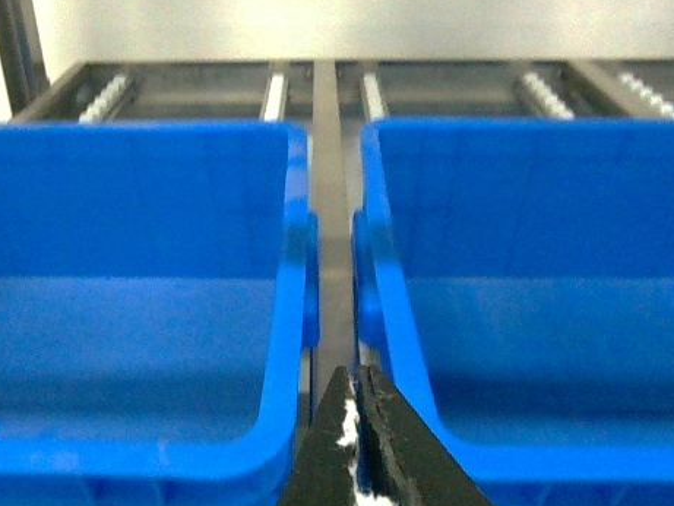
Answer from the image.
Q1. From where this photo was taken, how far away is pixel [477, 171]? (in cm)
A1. 48.9 centimetres

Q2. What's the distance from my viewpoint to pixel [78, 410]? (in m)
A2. 0.430 metres

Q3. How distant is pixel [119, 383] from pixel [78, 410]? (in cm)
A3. 3.5 centimetres

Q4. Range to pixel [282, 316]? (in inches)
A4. 11.0 inches

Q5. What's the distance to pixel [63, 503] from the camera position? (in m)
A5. 0.222 metres

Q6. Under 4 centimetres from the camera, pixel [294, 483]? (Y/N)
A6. N

